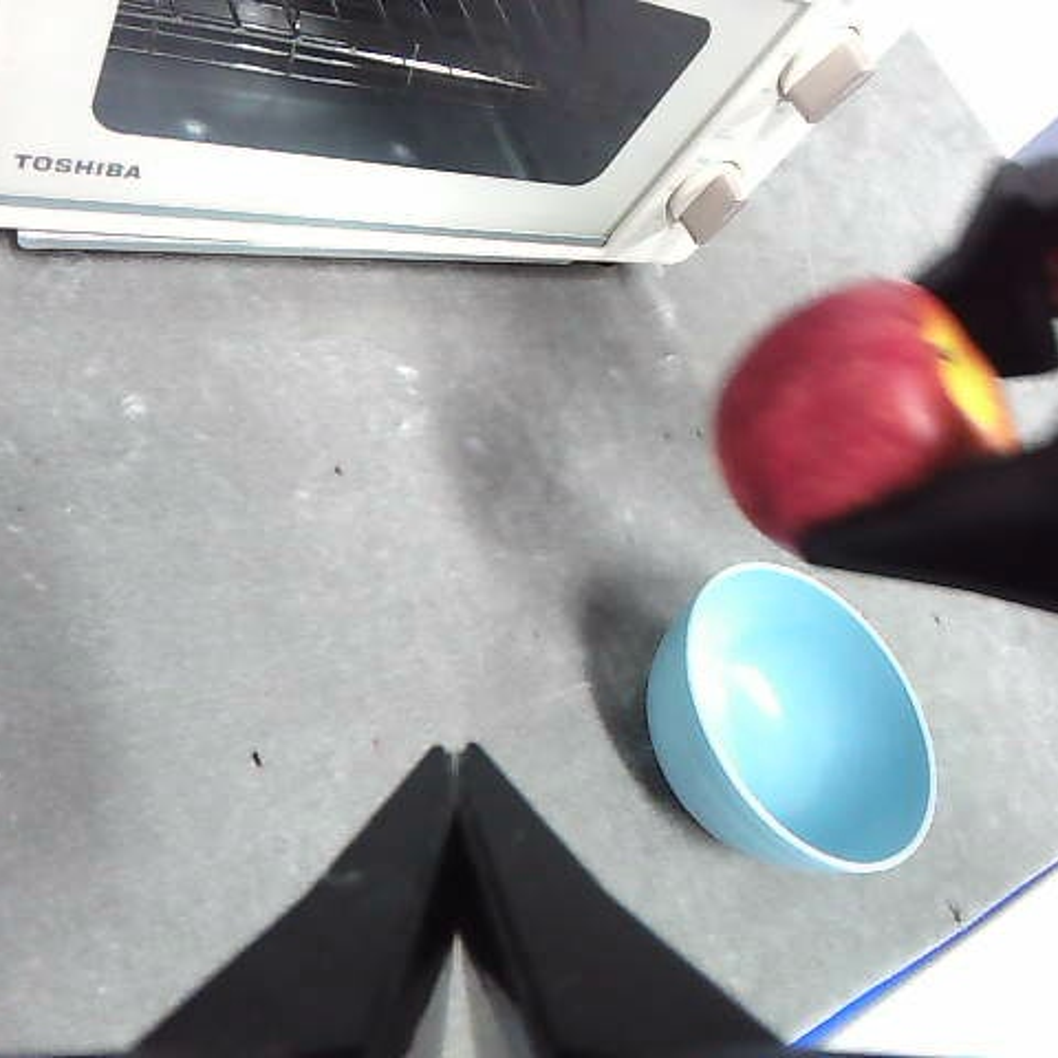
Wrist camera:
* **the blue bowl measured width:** 4.5 inches.
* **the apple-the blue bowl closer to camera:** The apple.
